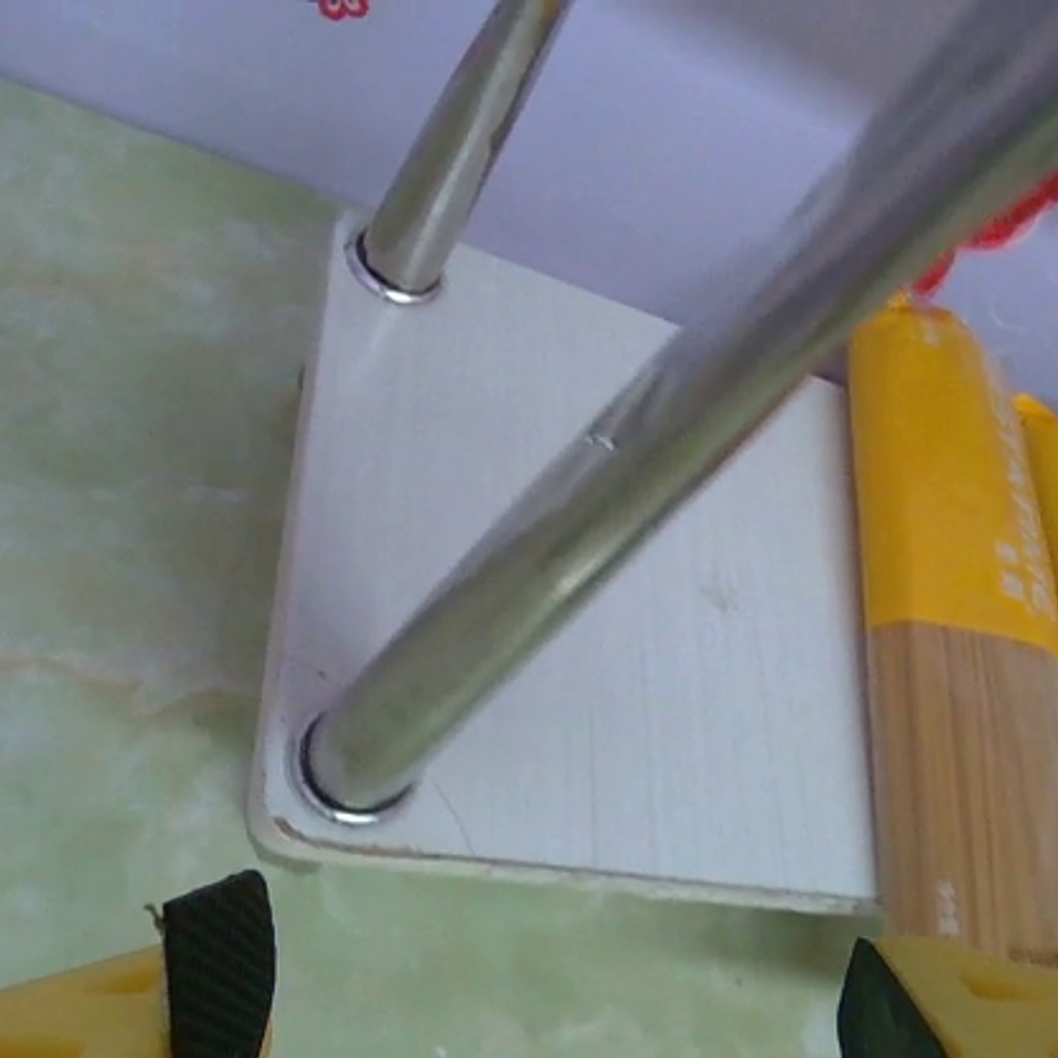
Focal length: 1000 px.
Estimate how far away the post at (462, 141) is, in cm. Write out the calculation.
True size ≈ 2.0 cm
Edge pixels: (426, 125), (495, 157)
Size in the image = √((495 − 426)² + (157 − 125)²) = 76 px
Distance = focal length × true size ÷ size in the image = 1000 × 2.0 ÷ 76 = 26.3 cm
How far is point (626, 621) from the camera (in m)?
0.285
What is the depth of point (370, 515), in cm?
26.2
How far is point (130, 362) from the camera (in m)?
0.323
